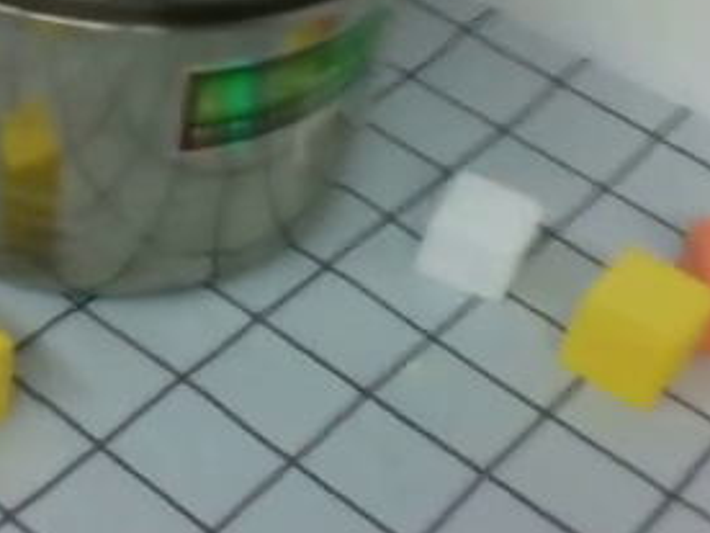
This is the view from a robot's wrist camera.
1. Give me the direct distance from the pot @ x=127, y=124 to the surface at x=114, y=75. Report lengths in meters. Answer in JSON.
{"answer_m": 0.022}
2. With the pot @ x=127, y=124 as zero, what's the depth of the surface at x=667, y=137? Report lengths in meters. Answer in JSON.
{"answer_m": 0.183}
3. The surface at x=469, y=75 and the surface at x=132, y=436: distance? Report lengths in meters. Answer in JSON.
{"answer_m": 0.243}
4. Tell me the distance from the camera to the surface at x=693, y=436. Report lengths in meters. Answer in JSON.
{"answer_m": 0.549}
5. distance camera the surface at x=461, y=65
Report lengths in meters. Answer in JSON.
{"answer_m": 0.670}
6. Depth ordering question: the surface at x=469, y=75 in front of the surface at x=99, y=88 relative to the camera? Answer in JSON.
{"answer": false}
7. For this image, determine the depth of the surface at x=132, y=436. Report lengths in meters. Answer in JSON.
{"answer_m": 0.505}
